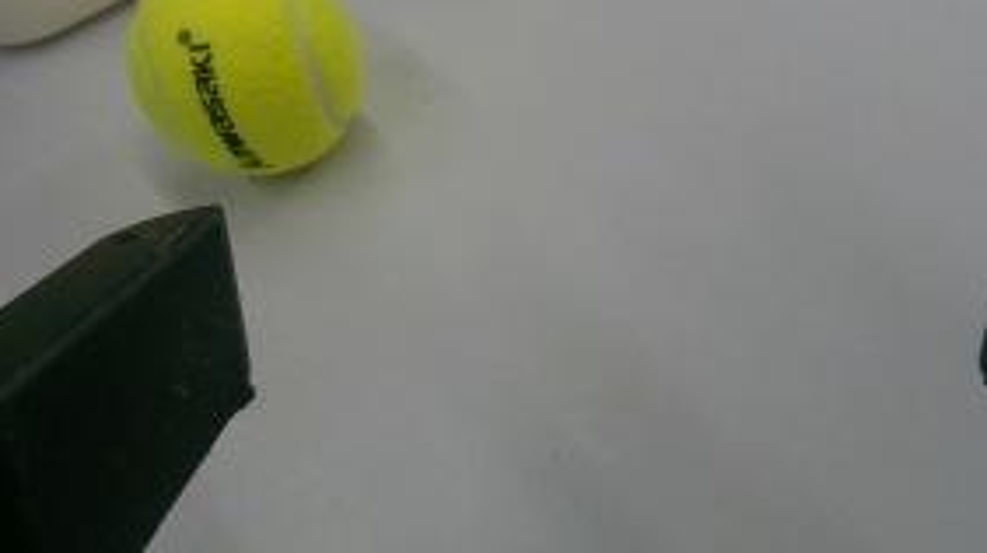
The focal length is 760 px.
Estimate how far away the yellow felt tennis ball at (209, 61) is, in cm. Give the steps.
Real size ≈ 6.4 cm
Edge pixels: (127, 61), (362, 61)
Size in the image = 362 - 127 = 235 px
Depth = focal length · real size / size in the image = 760 · 6.4 / 235 = 20.7 cm
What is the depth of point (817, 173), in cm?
24.0
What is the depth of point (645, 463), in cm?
18.8
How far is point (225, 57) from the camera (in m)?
0.20
